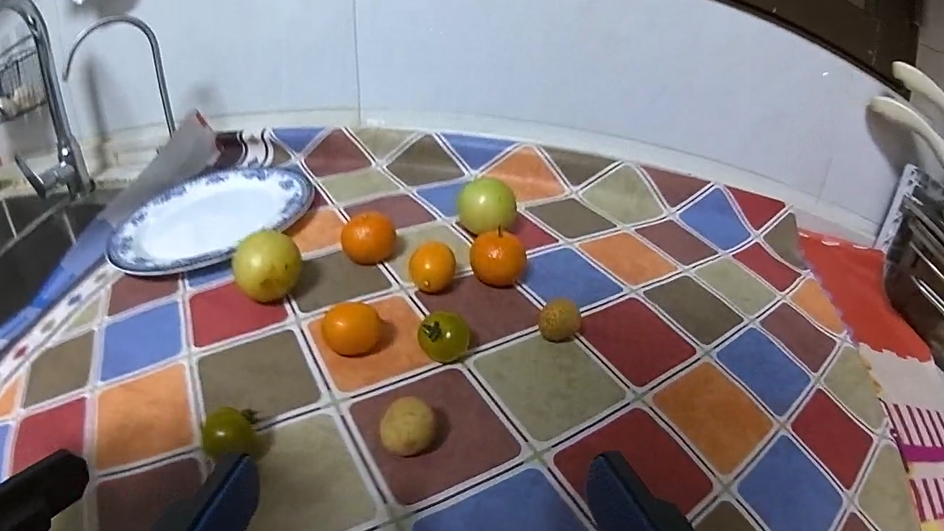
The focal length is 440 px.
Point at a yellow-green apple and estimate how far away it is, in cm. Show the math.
Location: (266, 266)
Edges: (250, 298), (283, 232)
Apparent span = √((283 − 250)² + (298 − 232)²) = 74 px
Real span ≈ 5.0 cm
Distance from the camera = focal length × real span / apparent span = 440 × 5.0 / 74 = 29.7 cm
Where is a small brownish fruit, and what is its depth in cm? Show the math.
Location: (558, 319)
Edges: (560, 297), (560, 342)
Apparent span = 342 − 297 = 45 px
Real span ≈ 2.7 cm
Distance from the camera = focal length × real span / apparent span = 440 × 2.7 / 45 = 26.4 cm
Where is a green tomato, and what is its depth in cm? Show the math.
Location: (443, 336)
Edges: (417, 337), (471, 337)
Apparent span = 471 − 417 = 54 px
Real span ≈ 3.0 cm
Distance from the camera = focal length × real span / apparent span = 440 × 3.0 / 54 = 24.4 cm
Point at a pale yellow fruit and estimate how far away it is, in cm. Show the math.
Location: (409, 424)
Edges: (408, 396), (408, 457)
Apparent span = 457 − 396 = 61 px
Real span ≈ 2.9 cm
Distance from the camera = focal length × real span / apparent span = 440 × 2.9 / 61 = 20.9 cm
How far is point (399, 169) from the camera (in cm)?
47.5
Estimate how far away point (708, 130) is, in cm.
38.6
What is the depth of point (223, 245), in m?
0.359
